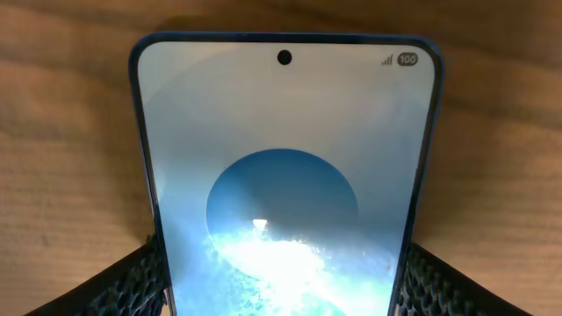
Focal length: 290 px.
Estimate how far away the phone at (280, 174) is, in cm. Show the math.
Physical span ≈ 7.3 cm
Edge pixels: (147, 174), (422, 174)
Span in pixels = 422 - 147 = 275 px
Distance = focal length × physical span / span in pixels = 290 × 7.3 / 275 = 7.7 cm
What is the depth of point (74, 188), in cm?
8.7
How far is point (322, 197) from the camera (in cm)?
7.7
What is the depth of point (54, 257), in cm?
9.6
